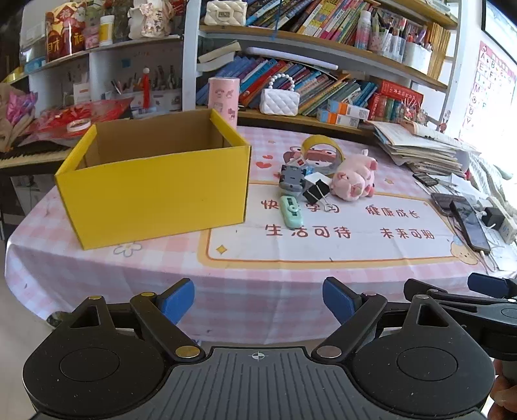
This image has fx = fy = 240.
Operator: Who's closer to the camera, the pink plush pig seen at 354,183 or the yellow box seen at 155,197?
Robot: The yellow box.
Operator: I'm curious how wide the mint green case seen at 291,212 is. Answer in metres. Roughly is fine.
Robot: 0.03 metres.
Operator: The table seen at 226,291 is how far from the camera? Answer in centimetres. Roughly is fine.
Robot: 29 centimetres.
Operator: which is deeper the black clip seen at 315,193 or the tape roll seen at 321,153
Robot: The tape roll.
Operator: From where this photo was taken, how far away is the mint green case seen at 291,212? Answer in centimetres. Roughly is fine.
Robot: 36 centimetres.
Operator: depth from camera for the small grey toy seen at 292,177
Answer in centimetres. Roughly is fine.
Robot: 40 centimetres.
